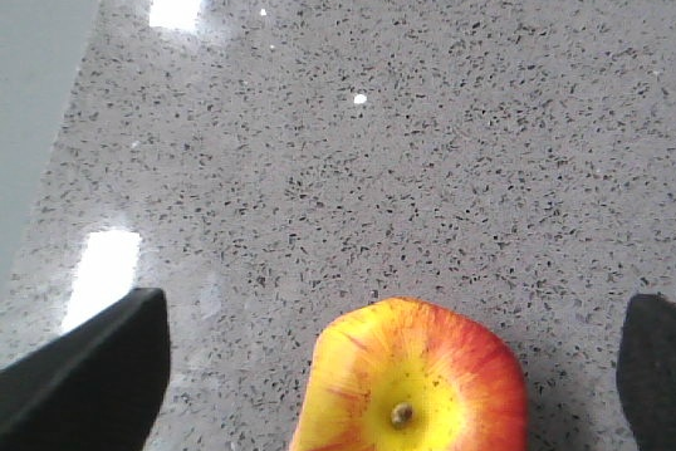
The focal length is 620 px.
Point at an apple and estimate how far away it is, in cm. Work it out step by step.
Pixel: (415, 413)
Edge pixels: (304, 400), (525, 400)
Apparent span = 525 - 304 = 221 px
True span ~ 5.9 cm
Depth = focal length * true span / apparent span = 620 * 5.9 / 221 = 16.6 cm
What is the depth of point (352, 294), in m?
0.241
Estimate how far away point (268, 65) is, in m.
0.287
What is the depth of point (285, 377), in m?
0.228
